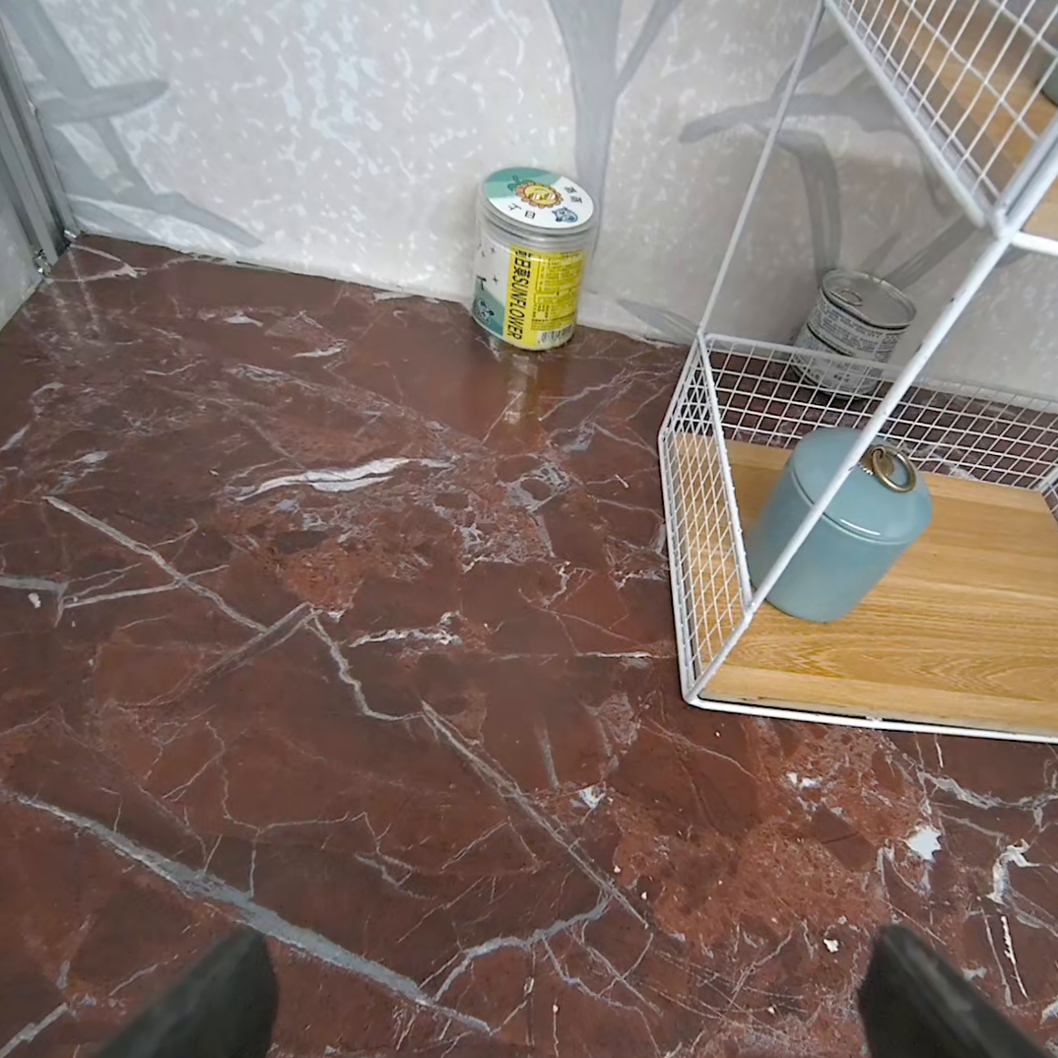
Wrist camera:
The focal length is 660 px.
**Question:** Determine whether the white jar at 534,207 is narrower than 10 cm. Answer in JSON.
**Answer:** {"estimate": true}

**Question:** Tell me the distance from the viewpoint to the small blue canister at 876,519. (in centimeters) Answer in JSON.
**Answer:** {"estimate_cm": 32.3}

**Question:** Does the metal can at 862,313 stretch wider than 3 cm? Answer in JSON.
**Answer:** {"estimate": true}

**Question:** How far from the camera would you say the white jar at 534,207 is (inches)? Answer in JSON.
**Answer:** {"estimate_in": 17.4}

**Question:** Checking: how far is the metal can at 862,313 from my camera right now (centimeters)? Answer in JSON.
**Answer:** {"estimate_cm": 50.2}

